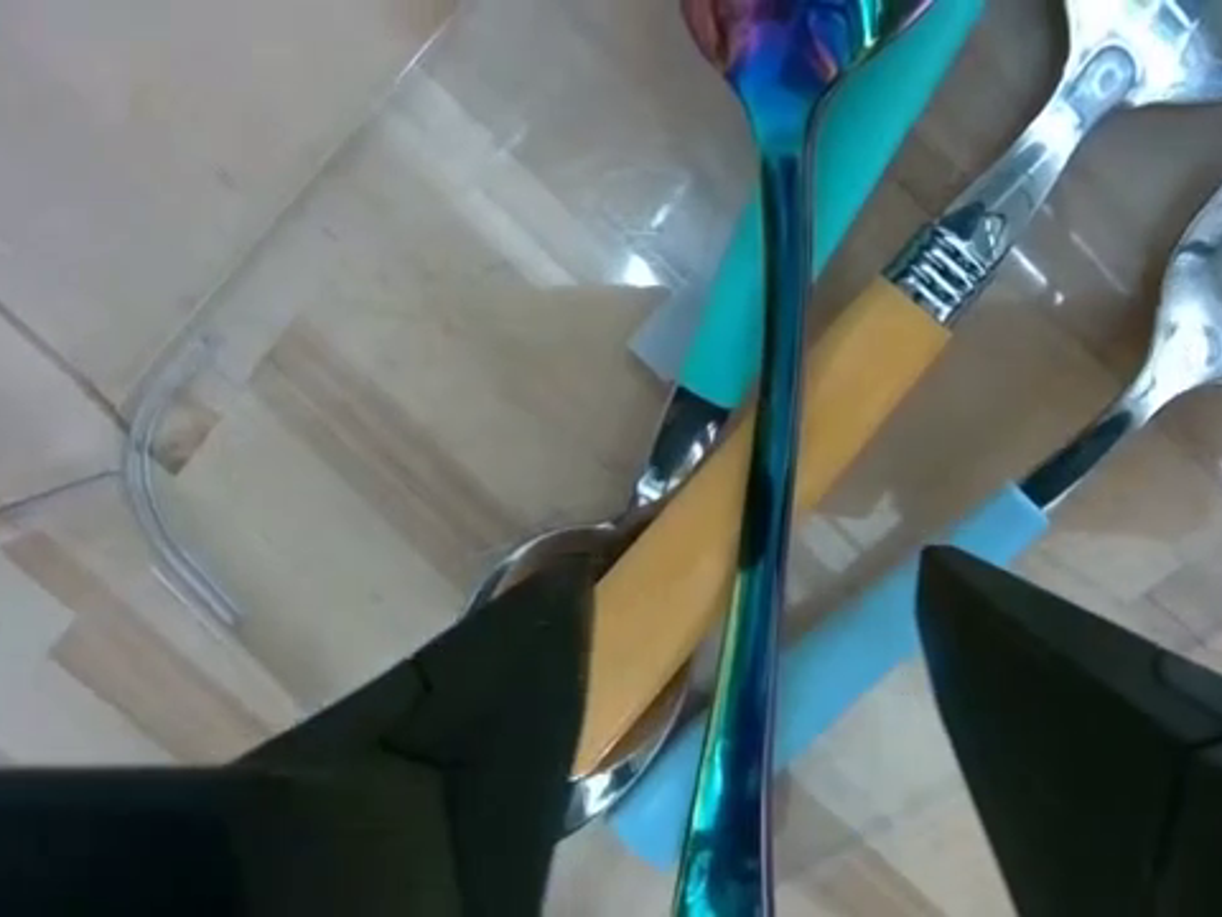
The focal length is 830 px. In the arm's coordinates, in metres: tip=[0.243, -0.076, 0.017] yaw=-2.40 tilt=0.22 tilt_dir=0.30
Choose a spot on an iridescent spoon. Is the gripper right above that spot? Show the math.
Iridescent spoon: at (782, 47)
Where the gripper would land: (783, 567)
Gap right in the image ≈ -0.002 m
Gap up in the image ≈ 0.067 m
Image right, in the arm's axes = (cos(yaw), sin(yaw)) = (cos(-2.40), sin(-2.40)) = (-0.737, -0.675)
Image up, in the arm's axes = (-sin(yaw), cos(yaw)) = (0.675, -0.737)
Move = gap right × image right + gap up × image up = -0.002 × (-0.737, -0.675) + 0.067 × (0.675, -0.737) = (0.047, -0.048) m
Target = tip + move = (0.243, -0.076) + (0.047, -0.048) = (0.290, -0.124) m
Distance to move = √(0.047² + (-0.048)²) = 0.067 m
Lined up (within 0.02 m)? 0.067 ≥ 0.02, so no
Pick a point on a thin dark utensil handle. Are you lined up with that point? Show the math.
Thin dark utensil handle: at (726, 869)
Where the gripper would land: (783, 567)
Gap right in the image ≈ -0.006 m
Gap up in the image ≈ -0.047 m
Image right, in the arm's axes = (cos(yaw), sin(yaw)) = (cos(-2.40), sin(-2.40)) = (-0.737, -0.675)
Image up, in the arm's axes = (-sin(yaw), cos(yaw)) = (0.675, -0.737)
Move = gap right × image right + gap up × image up = -0.006 × (-0.737, -0.675) + (-0.047) × (0.675, -0.737) = (-0.027, 0.039) m
Target = tip + move = (0.243, -0.076) + (-0.027, 0.039) = (0.216, -0.037) m
Distance to move = √((-0.027)² + 0.039²) = 0.047 m
Lined up (within 0.02 m)? 0.047 ≥ 0.02, so no
